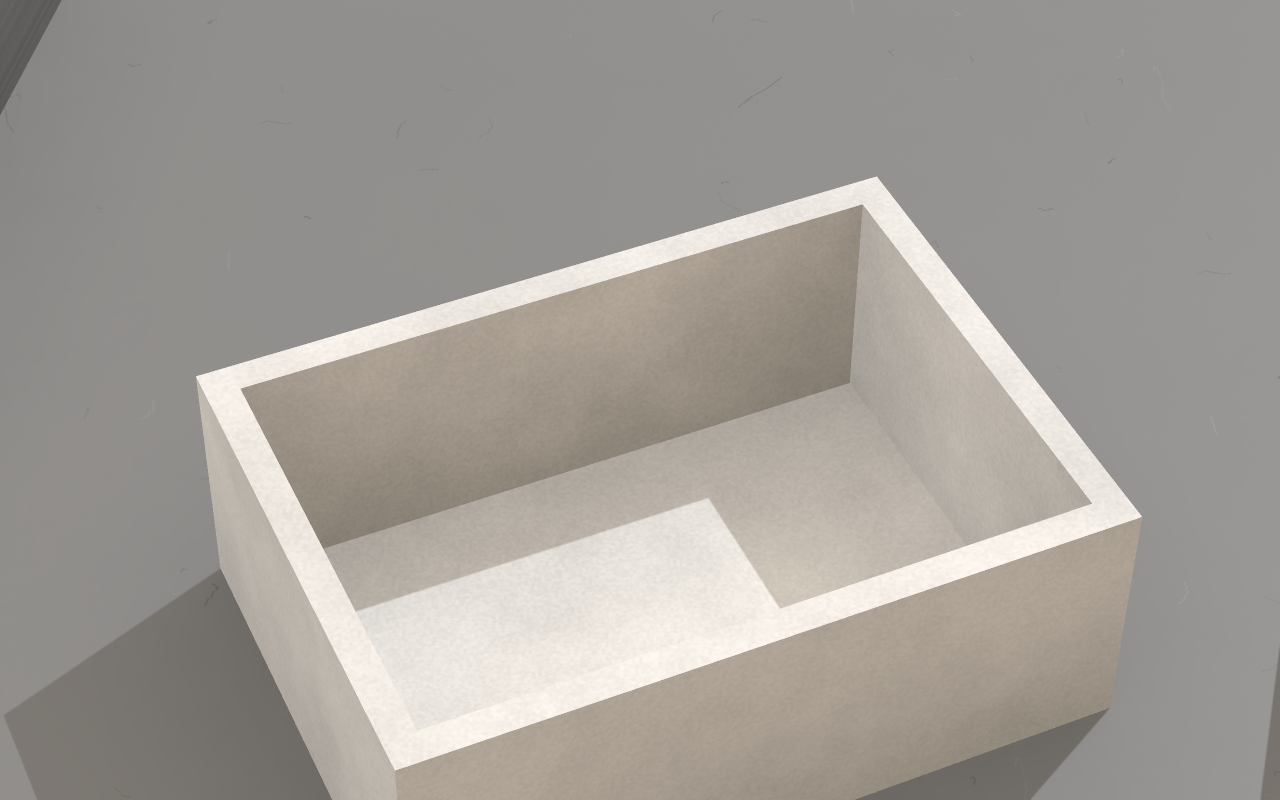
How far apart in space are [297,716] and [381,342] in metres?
0.062

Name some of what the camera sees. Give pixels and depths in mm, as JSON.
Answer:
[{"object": "tray", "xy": [671, 520], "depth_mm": 540}]

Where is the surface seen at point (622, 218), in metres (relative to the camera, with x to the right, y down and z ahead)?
(-0.003, -0.035, 0.601)

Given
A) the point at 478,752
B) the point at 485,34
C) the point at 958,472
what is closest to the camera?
the point at 478,752

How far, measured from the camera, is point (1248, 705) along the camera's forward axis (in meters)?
0.515

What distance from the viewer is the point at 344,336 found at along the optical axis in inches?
20.12

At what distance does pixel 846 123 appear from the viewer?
0.622 metres

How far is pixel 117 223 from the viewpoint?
60.0 centimetres

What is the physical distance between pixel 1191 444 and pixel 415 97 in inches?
6.79

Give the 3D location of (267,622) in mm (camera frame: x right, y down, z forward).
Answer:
(-60, 36, 508)

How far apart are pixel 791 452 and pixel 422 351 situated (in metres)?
0.075

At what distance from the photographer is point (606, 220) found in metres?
0.601

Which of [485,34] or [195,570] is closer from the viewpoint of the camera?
[195,570]

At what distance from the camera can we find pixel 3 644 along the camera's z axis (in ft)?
1.716

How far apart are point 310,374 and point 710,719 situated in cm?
9.0

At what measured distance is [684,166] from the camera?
0.613m

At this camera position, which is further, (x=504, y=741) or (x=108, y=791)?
(x=108, y=791)

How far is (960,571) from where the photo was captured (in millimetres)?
475
